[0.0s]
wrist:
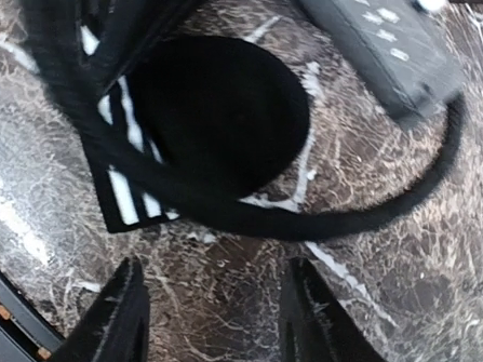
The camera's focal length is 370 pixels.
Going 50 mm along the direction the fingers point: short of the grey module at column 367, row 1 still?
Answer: nope
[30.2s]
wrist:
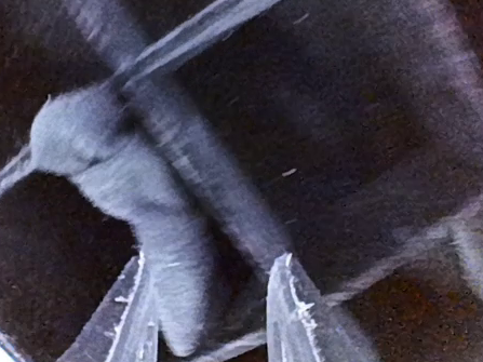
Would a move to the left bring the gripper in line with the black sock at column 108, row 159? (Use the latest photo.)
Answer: yep
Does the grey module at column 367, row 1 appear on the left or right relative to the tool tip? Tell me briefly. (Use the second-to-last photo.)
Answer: Right, judging by the image.
